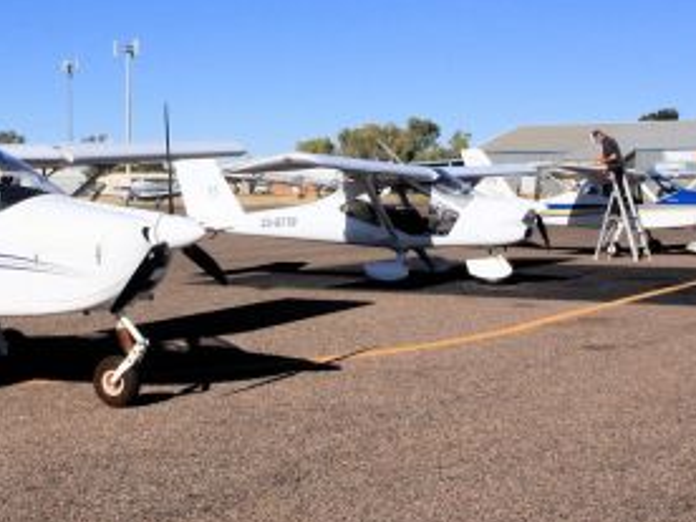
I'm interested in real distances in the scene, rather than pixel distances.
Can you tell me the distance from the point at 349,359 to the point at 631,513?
5.58 metres

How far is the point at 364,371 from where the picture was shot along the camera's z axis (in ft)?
35.8

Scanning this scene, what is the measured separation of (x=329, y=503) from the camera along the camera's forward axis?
21.0 feet

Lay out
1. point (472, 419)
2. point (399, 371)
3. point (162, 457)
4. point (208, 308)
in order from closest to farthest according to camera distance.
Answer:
point (162, 457)
point (472, 419)
point (399, 371)
point (208, 308)

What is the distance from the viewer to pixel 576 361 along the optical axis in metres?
11.7

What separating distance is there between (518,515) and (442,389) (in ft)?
12.5

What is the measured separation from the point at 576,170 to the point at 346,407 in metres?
20.4

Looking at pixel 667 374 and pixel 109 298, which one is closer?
pixel 109 298

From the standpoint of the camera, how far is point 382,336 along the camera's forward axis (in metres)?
13.5

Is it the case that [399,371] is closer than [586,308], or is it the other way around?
[399,371]

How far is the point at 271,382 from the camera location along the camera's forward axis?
1036cm

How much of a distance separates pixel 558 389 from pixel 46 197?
4740 millimetres

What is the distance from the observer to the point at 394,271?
20.4 metres

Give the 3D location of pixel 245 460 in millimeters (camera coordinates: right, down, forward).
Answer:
(-672, 1295, 7345)

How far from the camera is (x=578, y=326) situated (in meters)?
14.7

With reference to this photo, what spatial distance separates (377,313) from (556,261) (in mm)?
11608

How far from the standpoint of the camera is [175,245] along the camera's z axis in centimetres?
902

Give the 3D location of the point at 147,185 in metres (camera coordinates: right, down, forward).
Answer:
(-12.22, -4.60, 67.44)

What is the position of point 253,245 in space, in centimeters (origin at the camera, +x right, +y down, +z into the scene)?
(-291, -46, 3432)

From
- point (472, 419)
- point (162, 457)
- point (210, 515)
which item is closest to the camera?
point (210, 515)

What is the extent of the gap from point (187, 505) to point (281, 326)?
8.35 metres

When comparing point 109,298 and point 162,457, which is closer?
point 162,457

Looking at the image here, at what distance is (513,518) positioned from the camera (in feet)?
20.3
